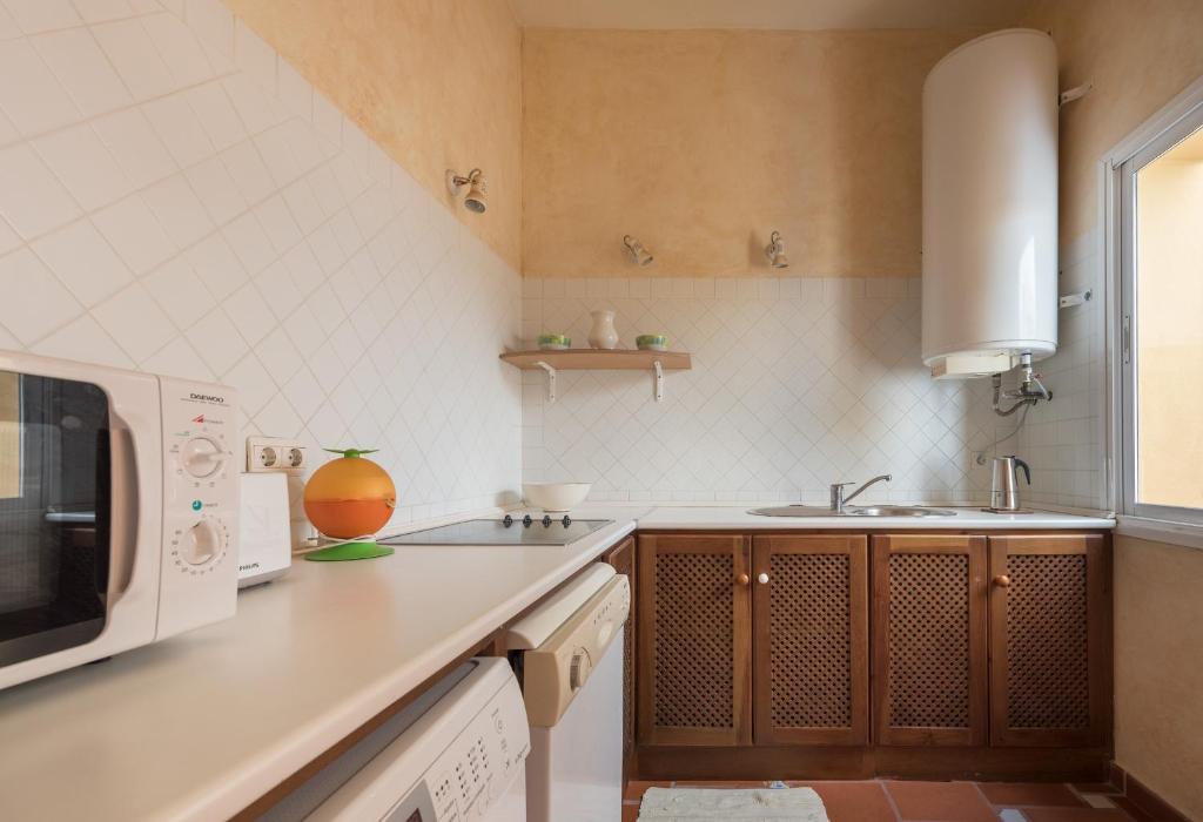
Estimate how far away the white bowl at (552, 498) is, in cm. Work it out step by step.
Edges: (522, 492), (589, 492)
Real size ≈ 24.4 cm
Apparent size = 589 - 522 = 67 px
Focal length ≈ 710 px
Distance from the camera = focal length · real size / apparent size = 710 · 24.4 / 67 = 258.6 cm
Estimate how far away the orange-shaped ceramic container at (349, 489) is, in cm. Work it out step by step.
Edges: (302, 495), (396, 495)
Real size ≈ 18.1 cm
Apparent size = 396 - 302 = 94 px
Distance from the camera = focal length · real size / apparent size = 710 · 18.1 / 94 = 136.7 cm
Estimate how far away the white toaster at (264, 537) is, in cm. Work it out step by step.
Edges: (267, 472), (264, 583)
Real size ≈ 16.7 cm
Apparent size = √((267 - 264)² + (583 - 472)²) = 111 px
Distance from the camera = focal length · real size / apparent size = 710 · 16.7 / 111 = 106.8 cm
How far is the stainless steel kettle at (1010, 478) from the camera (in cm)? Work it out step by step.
Edges: (1010, 455), (1010, 511)
Real size ≈ 20.7 cm
Apparent size = 511 - 455 = 56 px
Distance from the camera = focal length · real size / apparent size = 710 · 20.7 / 56 = 262.4 cm
